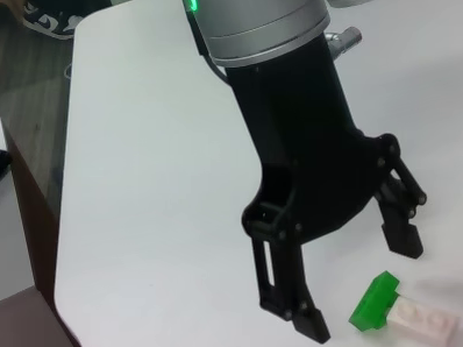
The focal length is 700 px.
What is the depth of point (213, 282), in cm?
43.6
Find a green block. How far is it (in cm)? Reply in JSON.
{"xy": [369, 316], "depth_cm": 37.2}
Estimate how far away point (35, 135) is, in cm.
191.0
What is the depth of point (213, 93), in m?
0.581
